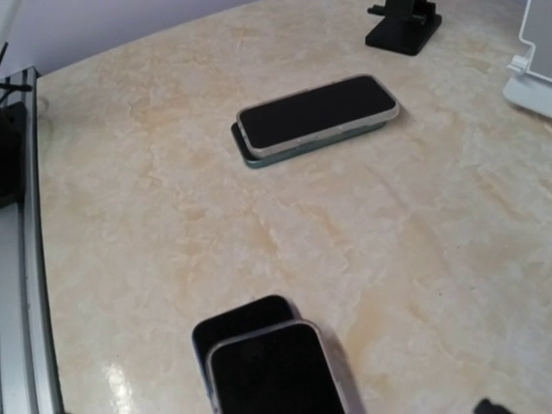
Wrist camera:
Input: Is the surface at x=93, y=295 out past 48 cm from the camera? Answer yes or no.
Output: No.
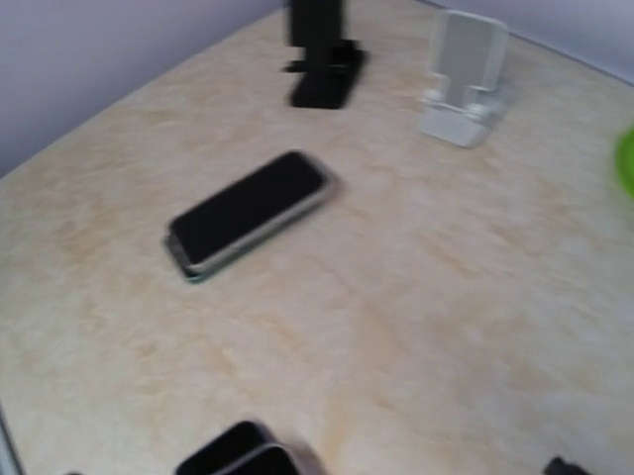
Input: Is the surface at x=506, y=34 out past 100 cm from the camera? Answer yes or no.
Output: No.
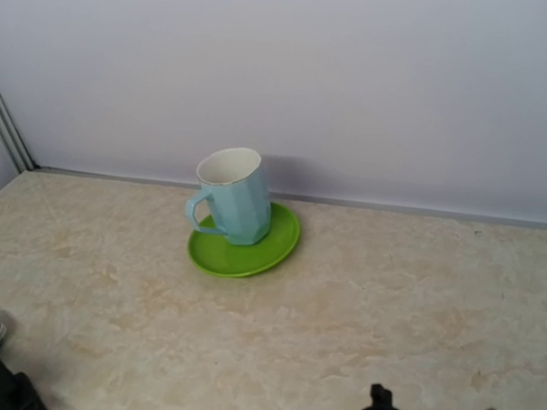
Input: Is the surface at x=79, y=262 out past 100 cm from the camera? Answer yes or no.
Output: No.
